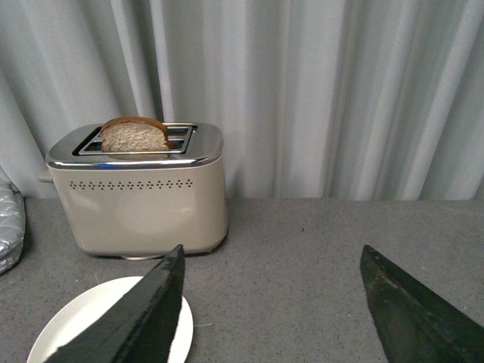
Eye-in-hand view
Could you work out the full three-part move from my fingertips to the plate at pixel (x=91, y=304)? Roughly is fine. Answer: Left: 22 centimeters / down: 28 centimeters / forward: 20 centimeters.
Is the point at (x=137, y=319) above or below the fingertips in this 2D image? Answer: Below.
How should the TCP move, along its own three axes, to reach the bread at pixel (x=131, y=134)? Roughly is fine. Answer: Left: 16 centimeters / down: 8 centimeters / forward: 32 centimeters.
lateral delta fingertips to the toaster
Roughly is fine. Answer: Left: 16 centimeters.
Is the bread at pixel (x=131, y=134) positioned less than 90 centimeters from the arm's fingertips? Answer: Yep.
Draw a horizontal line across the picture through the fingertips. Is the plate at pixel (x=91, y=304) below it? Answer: Yep.
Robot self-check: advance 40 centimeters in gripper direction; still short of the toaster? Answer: Nope.
